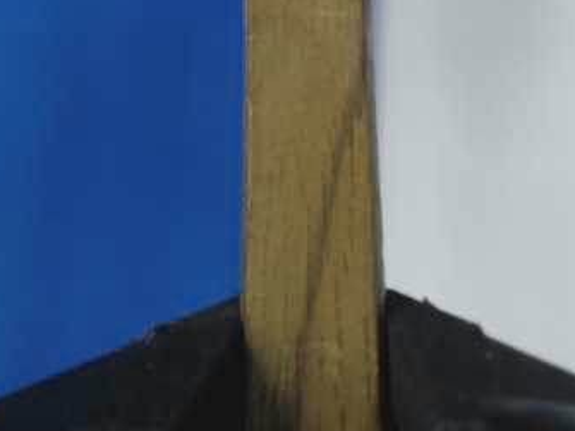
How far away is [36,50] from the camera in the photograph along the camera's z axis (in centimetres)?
36.8

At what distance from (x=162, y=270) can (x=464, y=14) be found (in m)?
0.140

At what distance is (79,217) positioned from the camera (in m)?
0.339

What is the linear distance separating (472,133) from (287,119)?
0.228 m

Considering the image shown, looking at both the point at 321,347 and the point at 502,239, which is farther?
the point at 502,239

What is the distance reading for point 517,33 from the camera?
37.7cm

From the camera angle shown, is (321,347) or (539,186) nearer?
(321,347)

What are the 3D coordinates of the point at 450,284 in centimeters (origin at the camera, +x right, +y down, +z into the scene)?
(4.9, 2.1, 33.4)

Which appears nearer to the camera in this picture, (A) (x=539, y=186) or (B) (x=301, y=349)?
(B) (x=301, y=349)

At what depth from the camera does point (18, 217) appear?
1.117 ft

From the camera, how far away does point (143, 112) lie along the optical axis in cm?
35.4

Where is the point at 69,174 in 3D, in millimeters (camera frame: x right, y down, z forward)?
(-67, -13, 346)

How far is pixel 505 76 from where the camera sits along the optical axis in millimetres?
368

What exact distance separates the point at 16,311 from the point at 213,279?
2.29 inches

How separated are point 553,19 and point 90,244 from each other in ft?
0.564

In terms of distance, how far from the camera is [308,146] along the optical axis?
5.44 inches

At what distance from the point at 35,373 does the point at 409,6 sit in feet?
0.585

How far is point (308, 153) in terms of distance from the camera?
0.138 metres

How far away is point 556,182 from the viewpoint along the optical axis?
13.62 inches

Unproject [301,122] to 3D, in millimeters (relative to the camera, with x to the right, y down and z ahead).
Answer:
(2, -12, 139)
